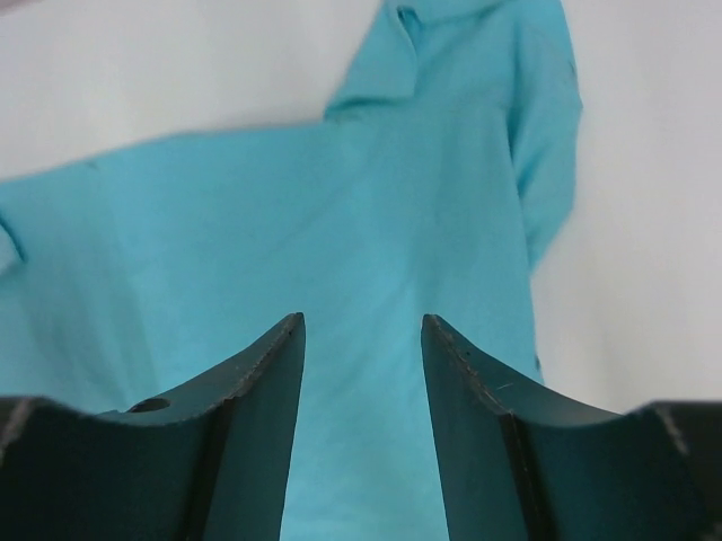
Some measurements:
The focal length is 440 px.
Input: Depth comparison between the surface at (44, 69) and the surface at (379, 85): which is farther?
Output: surface at (44, 69)
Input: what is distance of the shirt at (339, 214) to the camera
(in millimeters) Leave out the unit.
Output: 337
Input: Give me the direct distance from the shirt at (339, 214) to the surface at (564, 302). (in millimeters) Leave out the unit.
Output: 180
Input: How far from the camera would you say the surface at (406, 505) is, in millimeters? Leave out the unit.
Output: 352
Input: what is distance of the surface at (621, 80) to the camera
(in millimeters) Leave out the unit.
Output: 310
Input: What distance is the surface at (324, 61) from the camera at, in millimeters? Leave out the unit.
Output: 340
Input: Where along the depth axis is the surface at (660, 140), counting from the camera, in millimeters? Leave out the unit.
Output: 308
